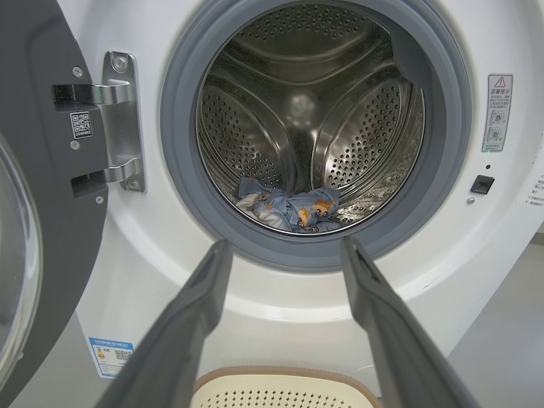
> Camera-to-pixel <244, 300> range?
369 mm
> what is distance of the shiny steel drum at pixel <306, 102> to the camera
483 mm
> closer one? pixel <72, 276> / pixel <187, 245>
Pixel <72, 276>
